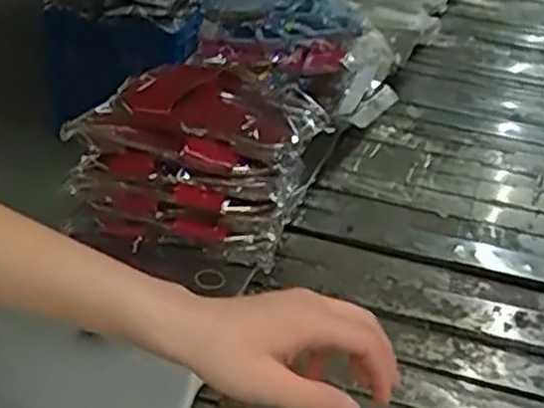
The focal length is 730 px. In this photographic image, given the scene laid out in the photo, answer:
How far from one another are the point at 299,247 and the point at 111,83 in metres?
1.99

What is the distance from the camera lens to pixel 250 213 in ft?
2.75

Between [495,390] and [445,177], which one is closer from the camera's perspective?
[495,390]

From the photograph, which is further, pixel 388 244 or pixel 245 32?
pixel 245 32

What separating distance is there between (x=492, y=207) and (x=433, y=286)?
9.38 inches

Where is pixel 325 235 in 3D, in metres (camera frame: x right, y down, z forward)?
(0.072, 0.042, 0.979)

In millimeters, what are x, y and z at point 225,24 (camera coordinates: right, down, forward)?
(-76, -292, 1197)

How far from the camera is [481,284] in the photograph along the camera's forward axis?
911 mm

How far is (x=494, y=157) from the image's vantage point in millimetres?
1240

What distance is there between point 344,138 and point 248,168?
0.46m

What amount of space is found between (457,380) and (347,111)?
558 mm

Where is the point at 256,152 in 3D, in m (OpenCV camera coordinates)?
(-0.018, -0.058, 0.827)

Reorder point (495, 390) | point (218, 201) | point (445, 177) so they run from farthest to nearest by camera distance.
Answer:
point (445, 177), point (218, 201), point (495, 390)

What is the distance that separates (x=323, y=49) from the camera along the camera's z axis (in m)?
1.19

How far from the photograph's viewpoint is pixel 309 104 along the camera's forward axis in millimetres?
975

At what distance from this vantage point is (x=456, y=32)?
2.26 meters

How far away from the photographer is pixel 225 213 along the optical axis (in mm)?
836

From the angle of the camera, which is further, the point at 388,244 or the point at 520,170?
the point at 520,170

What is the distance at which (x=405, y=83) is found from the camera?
1583 millimetres

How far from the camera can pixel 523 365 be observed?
0.79 metres

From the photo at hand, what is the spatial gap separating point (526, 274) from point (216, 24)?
604 mm

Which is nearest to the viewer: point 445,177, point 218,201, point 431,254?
point 218,201

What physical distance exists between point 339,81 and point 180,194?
44.9cm
